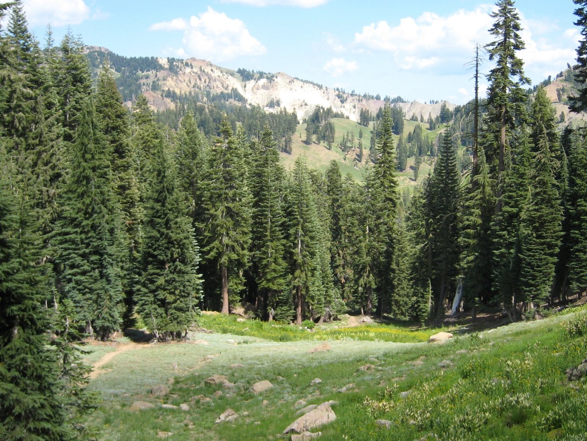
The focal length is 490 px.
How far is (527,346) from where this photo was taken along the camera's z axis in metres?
18.0

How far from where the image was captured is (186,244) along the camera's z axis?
38.5 metres

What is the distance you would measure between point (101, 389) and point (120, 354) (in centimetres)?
987

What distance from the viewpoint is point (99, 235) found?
36898mm

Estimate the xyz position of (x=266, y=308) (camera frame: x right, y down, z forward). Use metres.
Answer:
(-3.26, 10.66, 58.68)

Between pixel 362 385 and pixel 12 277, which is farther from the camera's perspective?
pixel 362 385

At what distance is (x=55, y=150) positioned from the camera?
40033 millimetres

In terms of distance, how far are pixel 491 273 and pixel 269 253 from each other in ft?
75.7

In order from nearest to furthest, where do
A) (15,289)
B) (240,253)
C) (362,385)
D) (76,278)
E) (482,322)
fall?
(15,289)
(362,385)
(76,278)
(482,322)
(240,253)

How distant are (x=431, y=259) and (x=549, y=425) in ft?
162

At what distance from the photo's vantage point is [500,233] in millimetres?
41499

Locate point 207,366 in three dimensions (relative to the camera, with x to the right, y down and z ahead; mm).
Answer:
(-5507, 9297, 30826)

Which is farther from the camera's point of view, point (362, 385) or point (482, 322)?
point (482, 322)

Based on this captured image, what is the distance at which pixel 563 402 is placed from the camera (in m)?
10.5

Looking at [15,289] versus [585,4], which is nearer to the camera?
[15,289]

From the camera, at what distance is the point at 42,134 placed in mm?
39480

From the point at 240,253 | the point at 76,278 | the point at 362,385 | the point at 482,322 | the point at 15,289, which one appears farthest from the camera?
the point at 240,253

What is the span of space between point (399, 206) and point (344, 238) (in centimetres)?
1012

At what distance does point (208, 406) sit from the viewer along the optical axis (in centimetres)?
2262

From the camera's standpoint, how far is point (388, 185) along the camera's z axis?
6169 cm

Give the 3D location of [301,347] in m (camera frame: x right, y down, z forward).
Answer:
(0.65, 9.83, 37.24)

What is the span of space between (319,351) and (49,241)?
2284 centimetres

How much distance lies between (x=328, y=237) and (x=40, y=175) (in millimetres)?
40351
